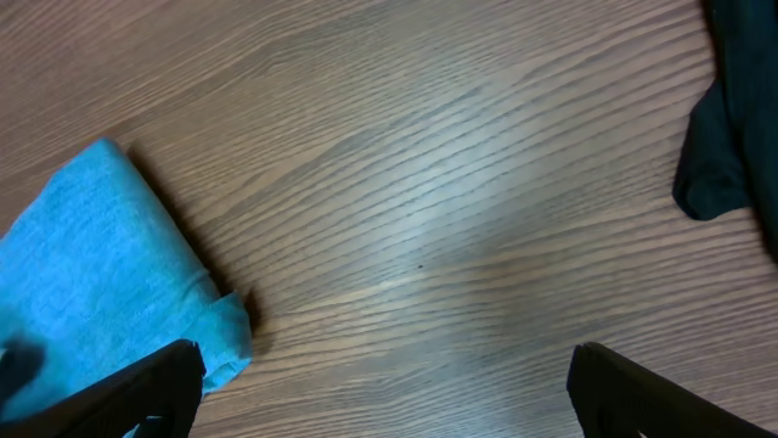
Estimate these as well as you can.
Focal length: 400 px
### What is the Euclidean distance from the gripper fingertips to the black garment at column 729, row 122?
28.9 centimeters

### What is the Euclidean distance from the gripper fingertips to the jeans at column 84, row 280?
34.2 centimeters

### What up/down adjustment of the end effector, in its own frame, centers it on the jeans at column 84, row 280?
11.2 centimeters down

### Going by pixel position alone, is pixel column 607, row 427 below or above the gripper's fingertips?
below

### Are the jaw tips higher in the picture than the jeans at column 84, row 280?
no

